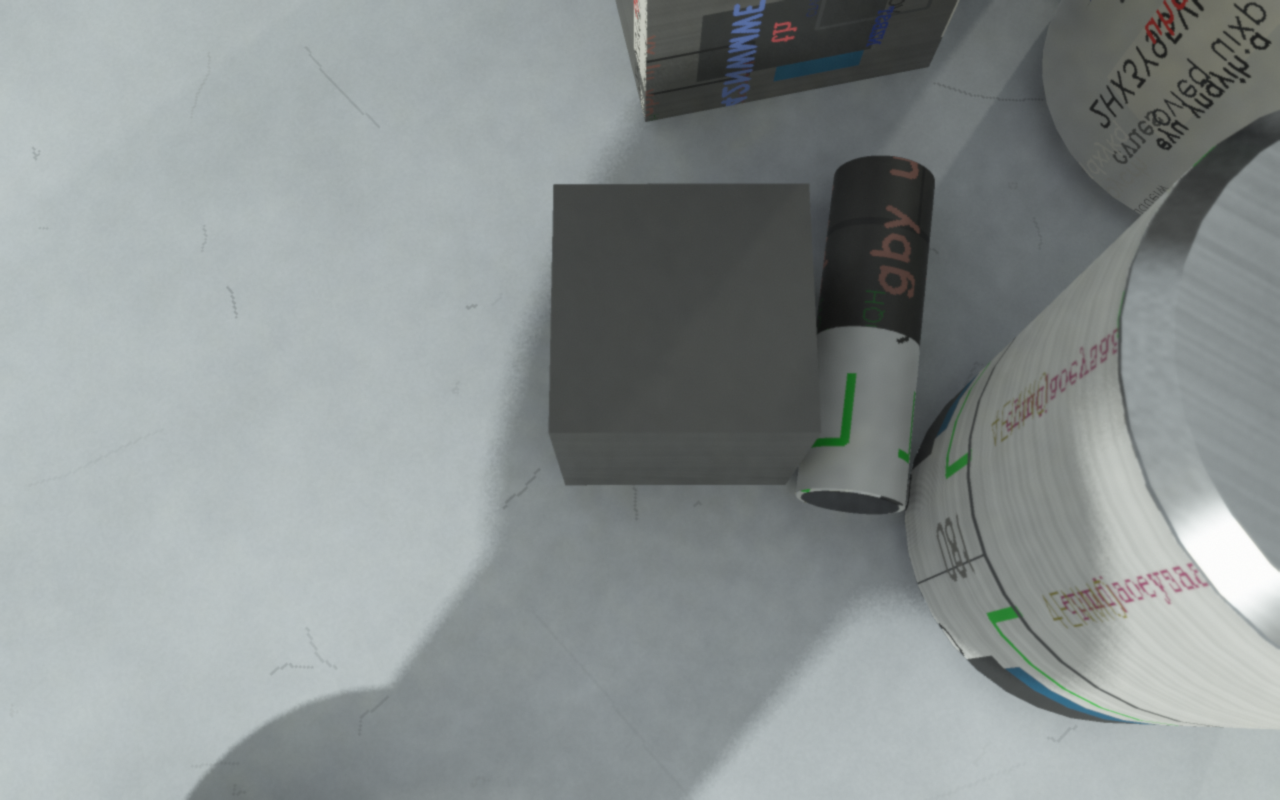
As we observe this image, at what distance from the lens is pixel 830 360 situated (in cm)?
21.5

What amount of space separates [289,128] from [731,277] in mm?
117

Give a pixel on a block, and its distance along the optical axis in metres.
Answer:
[682,333], 0.187 metres

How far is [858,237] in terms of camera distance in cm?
21.9

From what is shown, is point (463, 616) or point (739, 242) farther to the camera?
point (463, 616)

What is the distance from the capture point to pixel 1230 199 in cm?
12.3

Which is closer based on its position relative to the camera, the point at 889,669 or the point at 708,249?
the point at 708,249

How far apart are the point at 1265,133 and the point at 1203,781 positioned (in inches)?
5.43

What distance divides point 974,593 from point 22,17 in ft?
0.79

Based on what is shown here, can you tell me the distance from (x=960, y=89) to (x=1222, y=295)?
144 millimetres

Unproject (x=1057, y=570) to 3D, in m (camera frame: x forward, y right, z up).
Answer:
(0.150, 0.057, -0.023)

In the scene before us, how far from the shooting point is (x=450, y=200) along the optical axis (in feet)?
0.80

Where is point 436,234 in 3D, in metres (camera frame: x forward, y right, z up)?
(0.240, -0.044, 0.036)

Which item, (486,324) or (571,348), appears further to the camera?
(486,324)

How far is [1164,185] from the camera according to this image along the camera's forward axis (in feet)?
0.73

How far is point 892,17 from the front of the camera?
0.748 ft

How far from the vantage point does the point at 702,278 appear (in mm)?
190

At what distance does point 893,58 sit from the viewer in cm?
24.4
